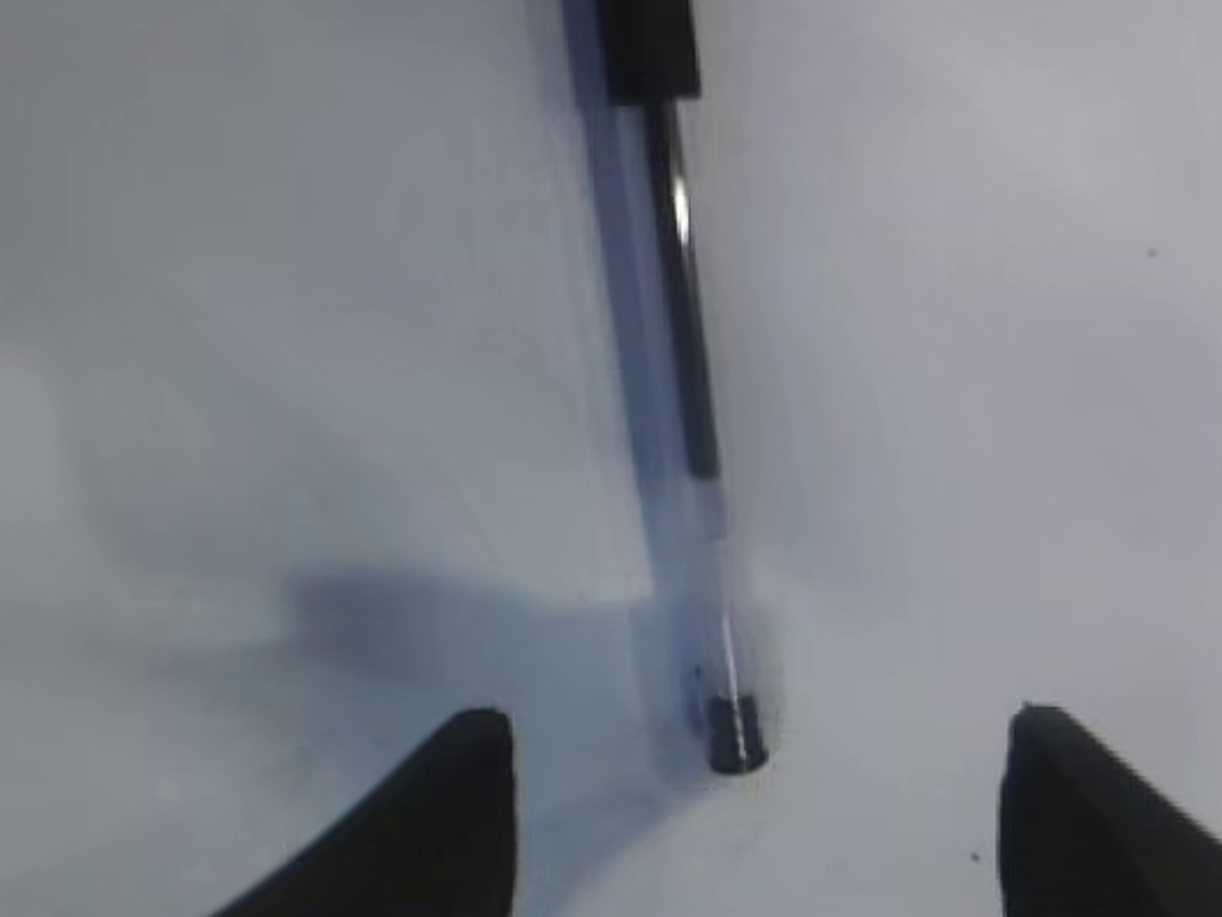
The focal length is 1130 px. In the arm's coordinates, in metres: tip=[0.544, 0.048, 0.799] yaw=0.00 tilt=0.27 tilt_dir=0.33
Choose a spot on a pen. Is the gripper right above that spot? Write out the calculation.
Pen: pixel (650, 42)
Going straight down, the gripper lands at: (704, 677)
Error right in the picture ≈ -0.006 m
Error up in the picture ≈ 0.076 m
Picture right, in the arm's axes = (cos(yaw), sin(yaw)) = (cos(0.00), sin(0.00)) = (1.000, 0.000)
Picture up, in the arm's axes = (-sin(yaw), cos(yaw)) = (0.000, 1.000)
Move = error right × picture right + error up × picture up = -0.006 × (1.000, 0.000) + 0.076 × (0.000, 1.000) = (-0.006, 0.076) m
New position = tip + move = (0.544, 0.048) + (-0.006, 0.076) = (0.538, 0.124) m
Length of the move = √((-0.006)² + 0.076²) = 0.076 m
Lined up (within 0.02 m)? 0.076 ≥ 0.02, so no
